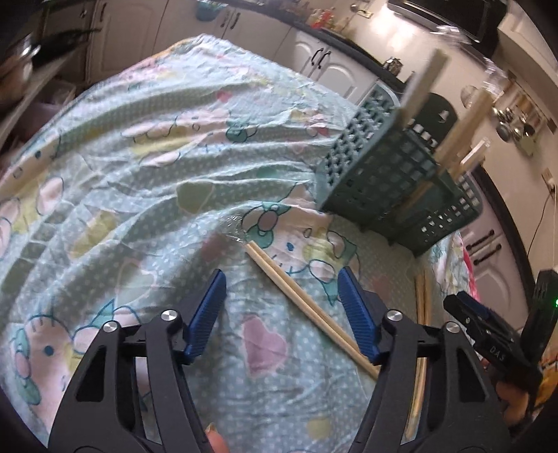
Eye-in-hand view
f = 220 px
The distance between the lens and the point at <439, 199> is 17 centimetres.
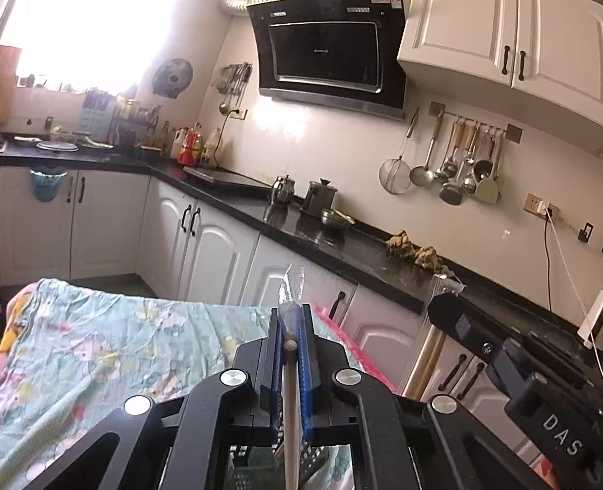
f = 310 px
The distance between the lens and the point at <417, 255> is 112 centimetres.
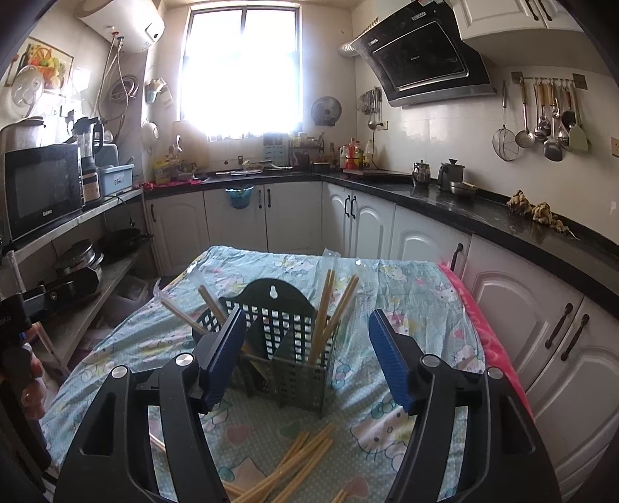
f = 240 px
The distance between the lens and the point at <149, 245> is 130 centimetres.
